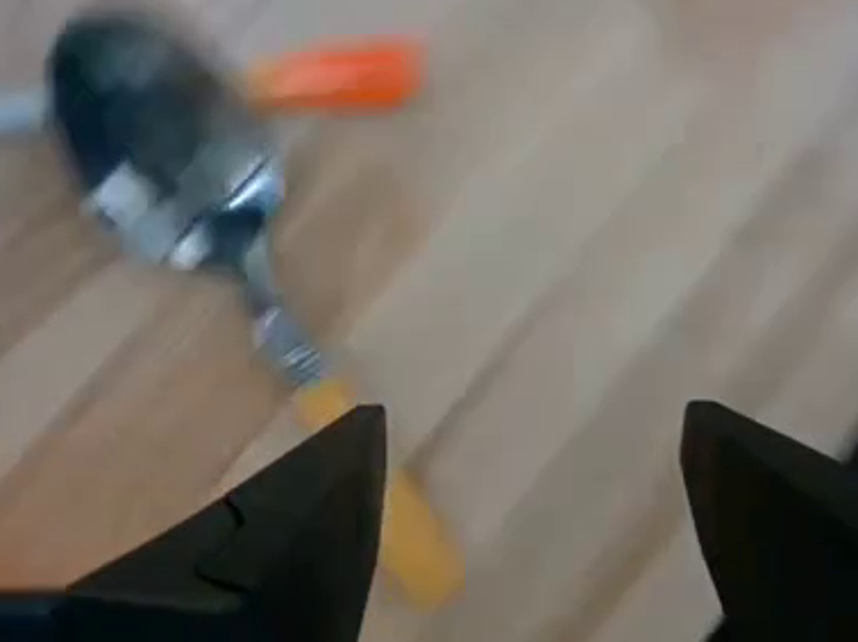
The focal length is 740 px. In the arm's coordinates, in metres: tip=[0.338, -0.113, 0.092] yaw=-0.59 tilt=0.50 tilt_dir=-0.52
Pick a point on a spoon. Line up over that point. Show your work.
Spoon: pixel (171, 141)
Spot straight below the gripper: (321, 268)
Offset right in the picture ≈ -0.036 m
Offset up in the picture ≈ 0.037 m
Picture right, in the arm's axes = (cos(yaw), sin(yaw)) = (cos(-0.59), sin(-0.59)) = (0.831, -0.556)
Picture up, in the arm's axes = (-sin(yaw), cos(yaw)) = (0.556, 0.831)
Move = offset right × picture right + offset up × picture up = -0.036 × (0.831, -0.556) + 0.037 × (0.556, 0.831) = (-0.009, 0.051) m
Goal = tip + move = (0.338, -0.113) + (-0.009, 0.051) = (0.329, -0.062) m
Distance to move = √((-0.009)² + 0.051²) = 0.052 m
Lined up before moving (within 0.02 m)? 0.052 ≥ 0.02, so no
